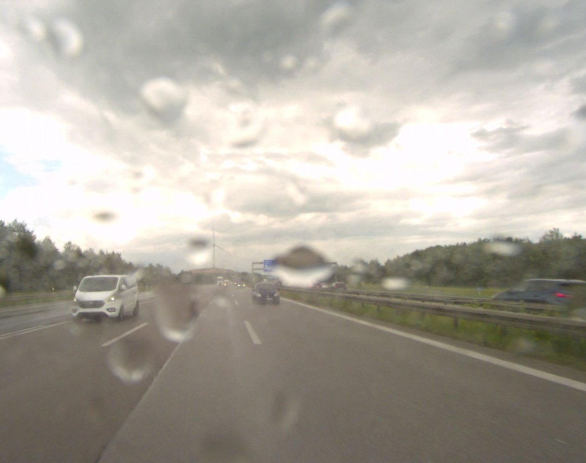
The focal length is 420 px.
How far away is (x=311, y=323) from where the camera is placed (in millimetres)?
15481

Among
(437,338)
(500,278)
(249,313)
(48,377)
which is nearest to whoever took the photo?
(48,377)

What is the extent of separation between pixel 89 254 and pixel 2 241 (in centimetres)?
3331

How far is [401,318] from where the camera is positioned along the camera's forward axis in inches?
620

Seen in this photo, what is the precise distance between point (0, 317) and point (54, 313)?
2.99 metres

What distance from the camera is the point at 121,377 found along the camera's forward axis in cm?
679

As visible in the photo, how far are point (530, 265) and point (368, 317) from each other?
269 feet

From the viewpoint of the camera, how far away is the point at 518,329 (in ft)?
31.0

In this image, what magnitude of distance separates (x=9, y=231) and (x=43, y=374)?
51008mm

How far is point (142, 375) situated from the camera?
6.92 meters

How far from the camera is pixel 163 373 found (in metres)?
7.29

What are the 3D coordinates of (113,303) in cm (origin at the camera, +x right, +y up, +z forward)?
(-723, -281, 1561)

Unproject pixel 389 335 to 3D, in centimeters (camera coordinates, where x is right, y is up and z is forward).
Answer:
(259, -296, 1221)

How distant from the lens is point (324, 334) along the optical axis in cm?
1218

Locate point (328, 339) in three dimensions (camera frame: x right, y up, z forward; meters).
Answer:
(0.86, -2.91, 11.35)

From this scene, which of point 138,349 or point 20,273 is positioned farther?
point 20,273

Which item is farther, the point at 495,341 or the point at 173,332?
the point at 173,332

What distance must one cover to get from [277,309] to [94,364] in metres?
14.9

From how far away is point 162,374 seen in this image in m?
6.97

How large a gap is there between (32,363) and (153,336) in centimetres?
445

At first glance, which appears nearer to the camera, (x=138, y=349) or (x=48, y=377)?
(x=48, y=377)

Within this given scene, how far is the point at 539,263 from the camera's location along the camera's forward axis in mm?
81160

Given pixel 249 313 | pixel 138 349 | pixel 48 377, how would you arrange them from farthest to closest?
1. pixel 249 313
2. pixel 138 349
3. pixel 48 377
